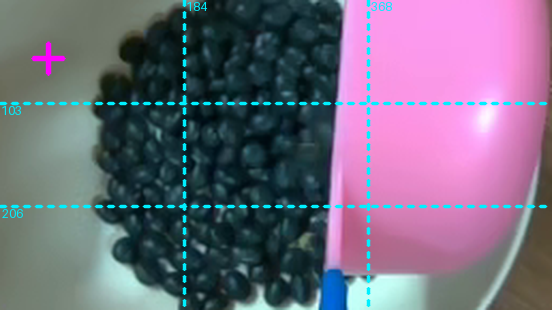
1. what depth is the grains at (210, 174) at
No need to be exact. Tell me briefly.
Roughly 25 centimeters.
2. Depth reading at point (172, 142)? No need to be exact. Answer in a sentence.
Point (172, 142) sits about 25 centimeters away.
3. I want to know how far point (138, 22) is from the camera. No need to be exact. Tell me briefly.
About 25 centimeters from the camera.
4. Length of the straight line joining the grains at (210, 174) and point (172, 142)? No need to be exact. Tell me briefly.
Straight line: 2 centimeters.
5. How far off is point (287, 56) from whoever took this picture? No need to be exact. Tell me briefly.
25 centimeters or so.
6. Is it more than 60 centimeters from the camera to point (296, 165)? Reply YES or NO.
NO
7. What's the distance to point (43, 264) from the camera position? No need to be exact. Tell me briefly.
About 22 centimeters from the camera.
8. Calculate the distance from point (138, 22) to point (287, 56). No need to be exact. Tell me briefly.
Just about 5 centimeters.
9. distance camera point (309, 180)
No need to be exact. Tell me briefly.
Estimated at 24 centimeters.
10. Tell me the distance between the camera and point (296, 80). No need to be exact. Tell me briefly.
25 centimeters from the camera.
